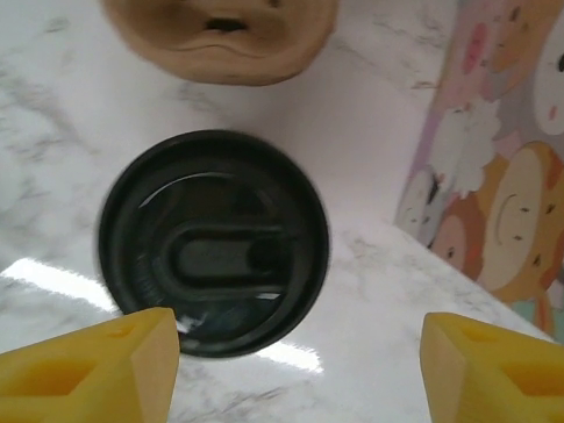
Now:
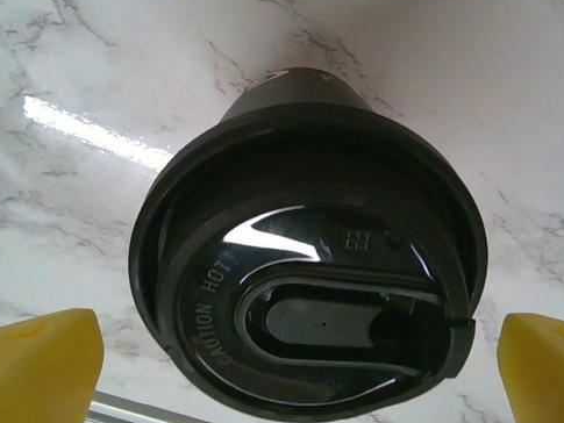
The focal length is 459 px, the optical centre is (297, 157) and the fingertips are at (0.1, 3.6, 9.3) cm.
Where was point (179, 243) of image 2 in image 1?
[120, 214]
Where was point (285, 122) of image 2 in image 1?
[183, 138]
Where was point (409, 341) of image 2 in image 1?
[276, 269]
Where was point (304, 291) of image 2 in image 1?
[201, 234]
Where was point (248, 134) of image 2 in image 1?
[163, 146]
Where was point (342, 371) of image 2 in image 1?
[237, 299]
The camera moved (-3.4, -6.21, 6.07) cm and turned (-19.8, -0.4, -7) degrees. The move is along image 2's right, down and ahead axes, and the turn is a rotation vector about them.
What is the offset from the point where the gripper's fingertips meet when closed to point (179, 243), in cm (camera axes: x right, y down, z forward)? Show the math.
Match in image 1: (120, 214)
Lens distortion: small
With the camera's turn undone = (120, 214) rotated by (19.8, 0.4, 7) degrees = (123, 31)
Disparity in y = 31 - 243 = -212 px
Pixels from centre = 31 - 157 = -126 px
Depth = (focal length * move down - pixels from centre * move ahead) / disparity = (459 * (-6.21) - (-126) * 6.07) / (-212) = (-2850.39 - (-764.82)) / (-212) = -2085.57 / (-212) = 9.8 cm
Right of the camera = (x - centre x) * depth / focal length = (179 - 297) * 9.8 / 459 = -2.5 cm
Down from the camera = (y - centre y) * depth / focal length = (243 - 157) * 9.8 / 459 = 1.8 cm
From the fingertips = (right, down, depth) - fingertips = (-2.5, 1.8, 9.8) - (0.1, 3.6, 9.3) = (-2.6, -1.8, 0.5) cm
If I closed now, would that point be between the fingertips? maybe
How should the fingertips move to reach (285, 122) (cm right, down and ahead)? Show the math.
Match in image 1: (183, 138)
Lens distortion: small
With the camera's turn undone = (183, 138) rotated by (19.8, 0.4, 7) degrees = (191, -45)
Disparity in y = -45 - 122 = -167 px
Pixels from centre = -45 - 157 = -202 px
Depth = (focal length * move down - pixels from centre * move ahead) / disparity = (459 * (-6.21) - (-202) * 6.07) / (-167) = (-2850.39 - (-1226.14)) / (-167) = -1624.25 / (-167) = 9.7 cm
Right of the camera = (x - centre x) * depth / focal length = (285 - 297) * 9.7 / 459 = -0.3 cm
Down from the camera = (y - centre y) * depth / focal length = (122 - 157) * 9.7 / 459 = -0.7 cm
From the fingertips = (right, down, depth) - fingertips = (-0.3, -0.7, 9.7) - (0.1, 3.6, 9.3) = (-0.4, -4.3, 0.4) cm
If I closed now, would that point be between the fingertips? no
